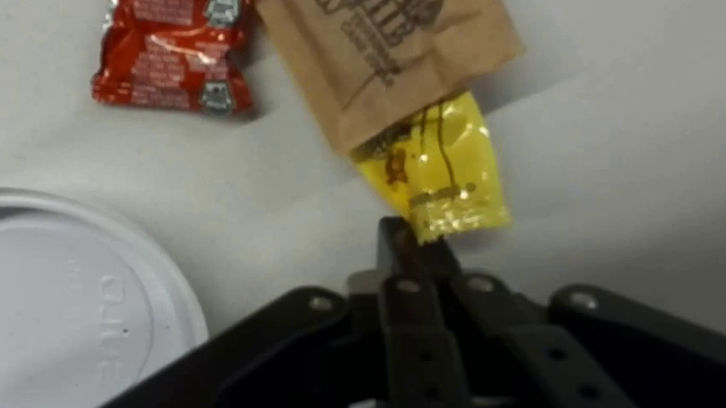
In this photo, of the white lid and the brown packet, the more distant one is the white lid.
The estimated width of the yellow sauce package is three centimetres.
